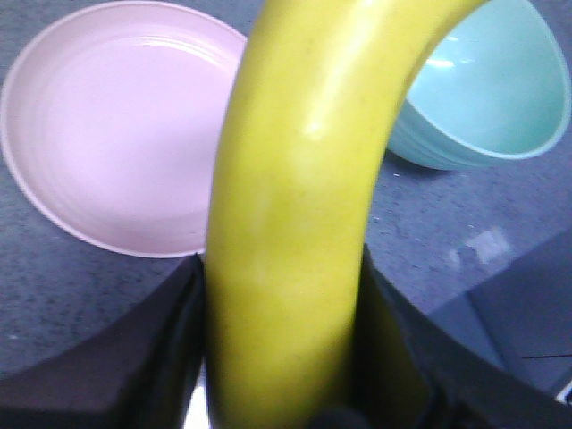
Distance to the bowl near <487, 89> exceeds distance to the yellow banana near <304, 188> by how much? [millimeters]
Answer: Depth difference is 332 millimeters.
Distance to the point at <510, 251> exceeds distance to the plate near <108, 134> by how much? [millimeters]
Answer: Depth difference is 101 millimeters.
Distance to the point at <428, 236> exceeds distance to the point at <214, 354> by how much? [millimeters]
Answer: Depth difference is 276 millimeters.
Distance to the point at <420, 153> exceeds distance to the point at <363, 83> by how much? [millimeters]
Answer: Depth difference is 245 millimeters.
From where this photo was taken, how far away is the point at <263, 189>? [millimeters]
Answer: Estimated at 93 millimeters.
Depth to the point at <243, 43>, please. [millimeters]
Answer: Around 351 millimeters.
